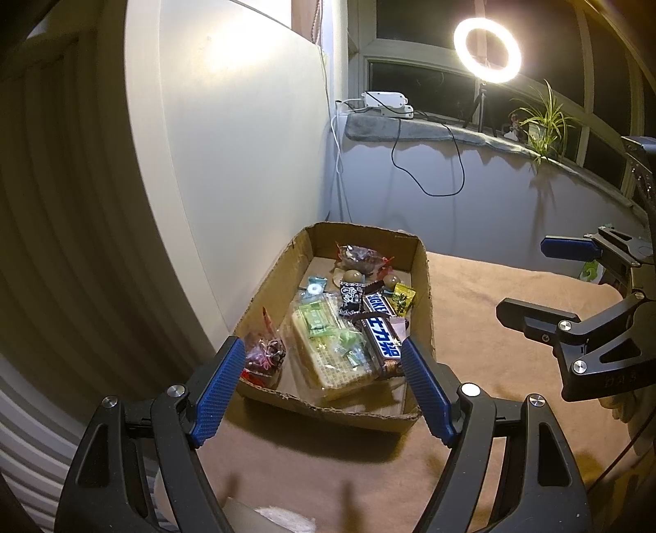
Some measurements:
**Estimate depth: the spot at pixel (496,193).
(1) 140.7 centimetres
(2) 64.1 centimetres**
2

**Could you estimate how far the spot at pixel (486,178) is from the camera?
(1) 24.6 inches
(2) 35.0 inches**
1

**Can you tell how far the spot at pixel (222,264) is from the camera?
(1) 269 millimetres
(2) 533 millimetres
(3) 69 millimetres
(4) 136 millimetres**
1

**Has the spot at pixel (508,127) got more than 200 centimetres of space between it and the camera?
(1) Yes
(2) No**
2

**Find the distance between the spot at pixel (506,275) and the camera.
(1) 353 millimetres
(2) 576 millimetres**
1

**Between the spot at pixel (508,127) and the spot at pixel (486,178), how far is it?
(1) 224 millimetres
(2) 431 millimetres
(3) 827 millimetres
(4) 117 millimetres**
3

